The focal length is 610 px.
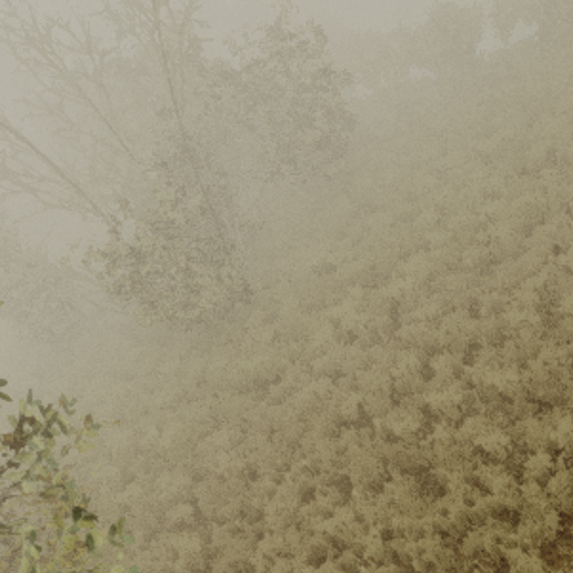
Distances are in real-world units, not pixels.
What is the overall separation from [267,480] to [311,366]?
3087 millimetres

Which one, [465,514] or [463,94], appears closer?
[465,514]

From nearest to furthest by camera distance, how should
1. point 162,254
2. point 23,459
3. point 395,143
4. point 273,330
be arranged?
point 23,459, point 162,254, point 273,330, point 395,143

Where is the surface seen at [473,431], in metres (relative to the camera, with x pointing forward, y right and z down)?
(8.25, 2.51, 1.97)

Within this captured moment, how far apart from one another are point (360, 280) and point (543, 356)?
5.43 metres

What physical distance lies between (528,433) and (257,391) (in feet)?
18.6

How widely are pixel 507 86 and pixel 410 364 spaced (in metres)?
10.4

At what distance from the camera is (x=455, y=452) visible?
8.48 metres

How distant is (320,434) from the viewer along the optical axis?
9667 mm

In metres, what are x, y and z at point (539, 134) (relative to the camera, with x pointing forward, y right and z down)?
(14.47, 5.84, -3.50)

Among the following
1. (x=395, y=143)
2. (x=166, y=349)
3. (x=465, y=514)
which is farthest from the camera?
(x=395, y=143)

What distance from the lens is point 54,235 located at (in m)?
33.6

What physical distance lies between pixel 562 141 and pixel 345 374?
7171mm

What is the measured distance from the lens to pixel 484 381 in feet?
29.0

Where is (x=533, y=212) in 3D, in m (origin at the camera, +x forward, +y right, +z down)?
(11.81, 4.69, -1.39)

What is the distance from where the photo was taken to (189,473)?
10.7 m

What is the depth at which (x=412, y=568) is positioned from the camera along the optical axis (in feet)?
24.2

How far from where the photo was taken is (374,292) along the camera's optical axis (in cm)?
1153

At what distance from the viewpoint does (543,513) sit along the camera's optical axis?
267 inches

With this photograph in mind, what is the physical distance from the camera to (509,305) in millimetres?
9829

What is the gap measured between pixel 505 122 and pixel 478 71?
19.2 ft

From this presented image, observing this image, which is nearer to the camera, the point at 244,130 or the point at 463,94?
the point at 244,130

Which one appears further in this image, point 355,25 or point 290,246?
point 355,25
